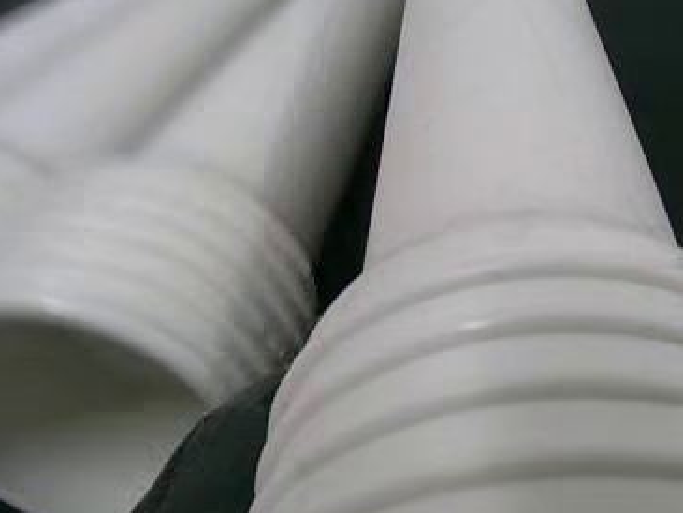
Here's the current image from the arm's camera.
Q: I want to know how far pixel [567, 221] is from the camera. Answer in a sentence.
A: Pixel [567, 221] is at a depth of 2.5 inches.
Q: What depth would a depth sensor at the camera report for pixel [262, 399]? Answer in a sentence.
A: The image puts pixel [262, 399] at a depth of 2.8 inches.
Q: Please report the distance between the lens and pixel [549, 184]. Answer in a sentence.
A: From the lens, pixel [549, 184] is about 2.9 inches away.
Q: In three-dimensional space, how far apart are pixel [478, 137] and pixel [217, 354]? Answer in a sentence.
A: The straight-line distance between pixel [478, 137] and pixel [217, 354] is 1.5 inches.
